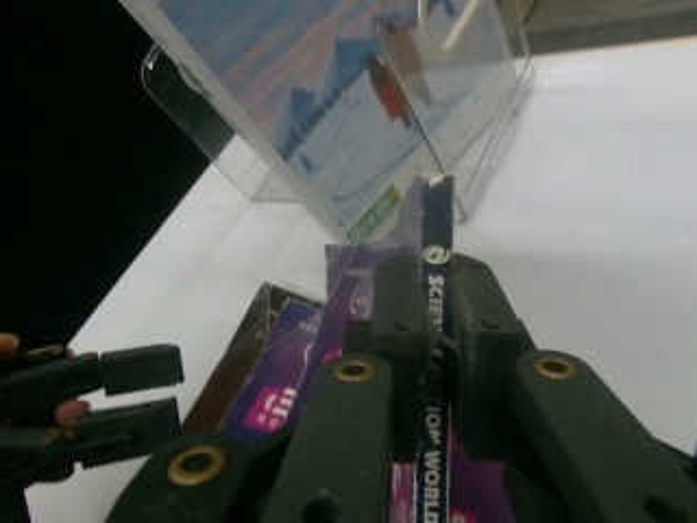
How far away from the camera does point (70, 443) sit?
0.212 m

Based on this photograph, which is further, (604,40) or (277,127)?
(604,40)

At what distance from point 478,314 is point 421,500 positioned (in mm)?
38

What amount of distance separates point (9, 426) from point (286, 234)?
21.9cm

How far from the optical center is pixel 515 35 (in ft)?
1.075

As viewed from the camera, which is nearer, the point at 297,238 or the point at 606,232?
the point at 606,232

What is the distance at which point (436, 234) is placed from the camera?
9.6 centimetres

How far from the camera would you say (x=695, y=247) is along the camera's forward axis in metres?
0.218

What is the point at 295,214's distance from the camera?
409 millimetres

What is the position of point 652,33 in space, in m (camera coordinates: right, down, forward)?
(0.844, -0.633, 1.246)

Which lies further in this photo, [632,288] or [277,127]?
[277,127]

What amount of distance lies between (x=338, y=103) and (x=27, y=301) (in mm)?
1107

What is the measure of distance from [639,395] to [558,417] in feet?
0.577

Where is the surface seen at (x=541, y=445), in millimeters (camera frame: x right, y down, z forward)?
(25, 24, 59)

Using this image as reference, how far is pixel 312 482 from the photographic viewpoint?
50 mm

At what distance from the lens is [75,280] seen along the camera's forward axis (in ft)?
3.854

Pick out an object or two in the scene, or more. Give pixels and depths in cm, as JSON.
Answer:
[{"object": "purple magazine", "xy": [436, 223], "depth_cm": 9.6}, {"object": "blue-and-white book", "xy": [338, 99], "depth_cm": 27.5}]

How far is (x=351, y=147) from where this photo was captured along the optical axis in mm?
289
